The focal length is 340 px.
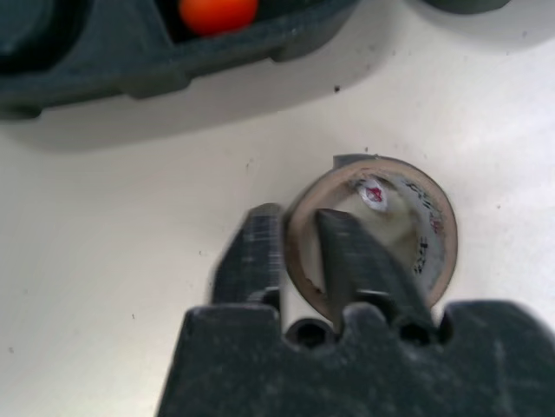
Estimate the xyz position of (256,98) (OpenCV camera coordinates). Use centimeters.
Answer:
(-0.6, -3.5, 11.0)

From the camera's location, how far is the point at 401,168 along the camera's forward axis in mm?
107

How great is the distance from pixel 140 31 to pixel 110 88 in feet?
0.063

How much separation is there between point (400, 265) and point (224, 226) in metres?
0.053

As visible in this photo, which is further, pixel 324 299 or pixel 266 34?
pixel 324 299

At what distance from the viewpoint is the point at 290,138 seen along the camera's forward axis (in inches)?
4.35

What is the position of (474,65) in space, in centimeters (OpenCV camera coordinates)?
(6.9, -4.8, 11.7)

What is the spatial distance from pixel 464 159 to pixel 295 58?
0.215ft

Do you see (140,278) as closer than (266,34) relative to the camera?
No

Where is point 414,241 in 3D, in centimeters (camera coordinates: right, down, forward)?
(4.7, 1.2, 11.5)

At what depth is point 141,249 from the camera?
10.8 cm

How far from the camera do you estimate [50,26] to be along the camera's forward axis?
0.085 metres

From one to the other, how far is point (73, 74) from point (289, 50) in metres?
0.057

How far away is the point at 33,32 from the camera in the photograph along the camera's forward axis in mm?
85

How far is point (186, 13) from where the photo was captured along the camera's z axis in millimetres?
90

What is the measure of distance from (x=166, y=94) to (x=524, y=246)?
12.9 cm

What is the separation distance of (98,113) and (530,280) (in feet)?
0.499

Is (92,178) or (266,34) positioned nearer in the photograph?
(266,34)

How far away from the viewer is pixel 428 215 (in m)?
0.110

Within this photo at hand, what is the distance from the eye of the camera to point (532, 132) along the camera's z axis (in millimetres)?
118

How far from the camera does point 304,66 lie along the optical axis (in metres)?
0.111
